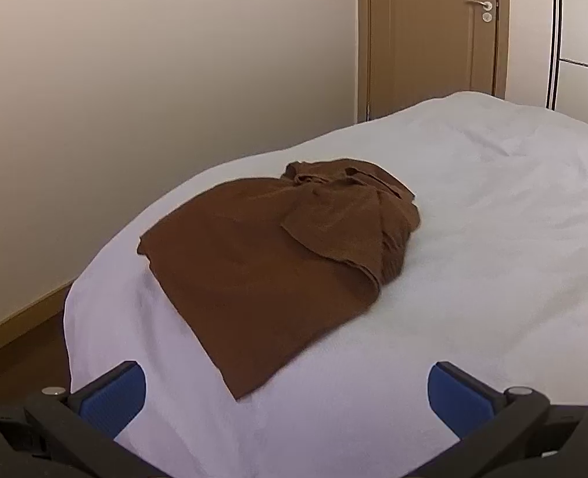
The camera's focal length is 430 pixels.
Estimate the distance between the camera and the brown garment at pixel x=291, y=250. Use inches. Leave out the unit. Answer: 19.2
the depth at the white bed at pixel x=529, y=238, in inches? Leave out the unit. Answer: 18.9
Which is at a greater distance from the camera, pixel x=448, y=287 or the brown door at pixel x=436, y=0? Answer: brown door at pixel x=436, y=0
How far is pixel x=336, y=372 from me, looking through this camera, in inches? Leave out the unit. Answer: 14.4
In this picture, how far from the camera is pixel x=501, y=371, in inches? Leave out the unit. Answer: 12.1
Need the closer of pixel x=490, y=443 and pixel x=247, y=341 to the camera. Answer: pixel x=490, y=443
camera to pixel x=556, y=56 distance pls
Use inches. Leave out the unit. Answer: 75.6
